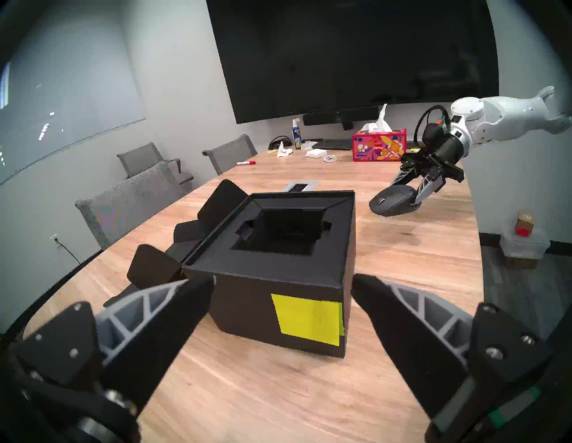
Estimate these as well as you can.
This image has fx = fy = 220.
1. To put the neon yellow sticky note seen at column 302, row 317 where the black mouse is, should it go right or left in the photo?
right
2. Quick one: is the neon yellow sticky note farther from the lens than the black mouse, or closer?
closer
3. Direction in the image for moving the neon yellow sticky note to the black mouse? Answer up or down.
up
